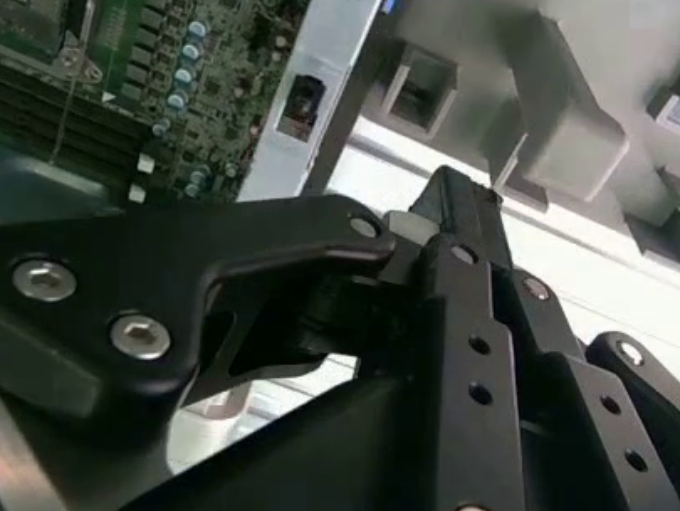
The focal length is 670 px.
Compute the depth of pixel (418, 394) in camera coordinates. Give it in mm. About 83 mm.
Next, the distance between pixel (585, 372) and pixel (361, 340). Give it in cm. About 3.6 cm.
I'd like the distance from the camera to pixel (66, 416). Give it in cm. About 7.0 cm.
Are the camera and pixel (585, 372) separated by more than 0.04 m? Yep.
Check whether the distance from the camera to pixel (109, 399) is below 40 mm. Nope.
